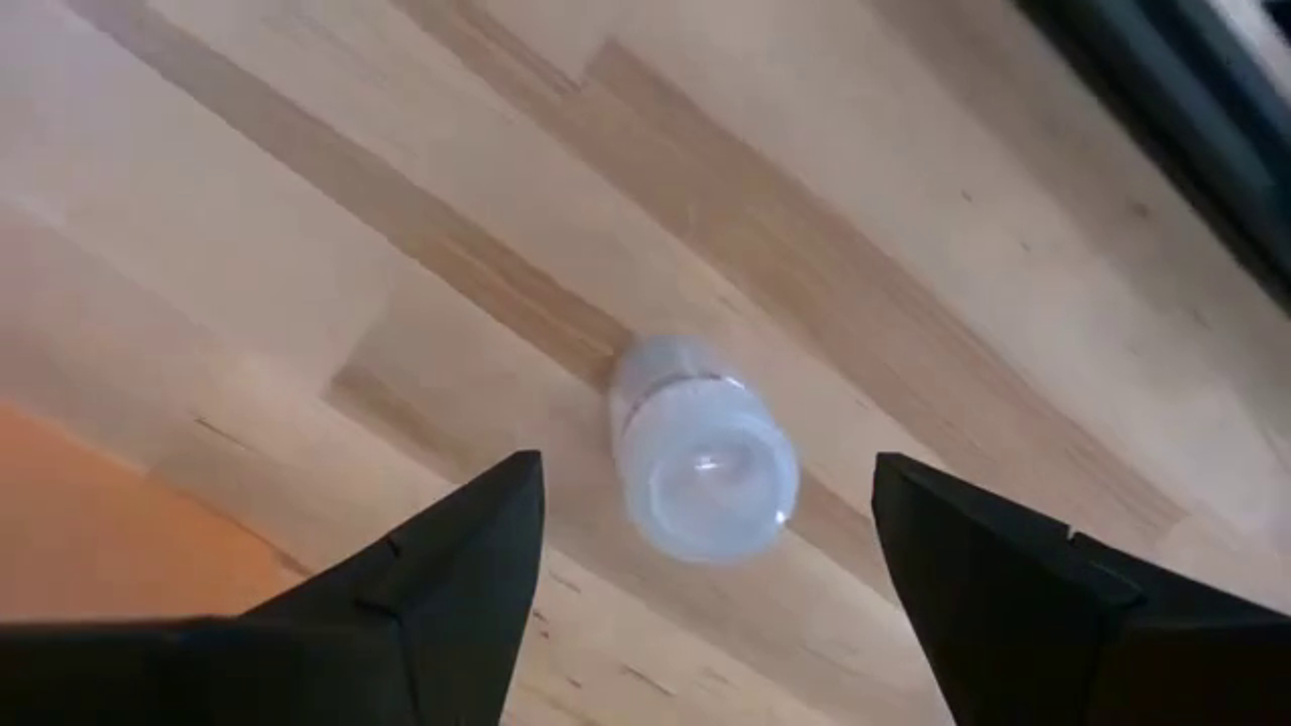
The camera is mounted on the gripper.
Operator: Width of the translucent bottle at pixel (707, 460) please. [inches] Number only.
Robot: 1.2
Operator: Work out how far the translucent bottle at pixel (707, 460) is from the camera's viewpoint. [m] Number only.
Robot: 0.119
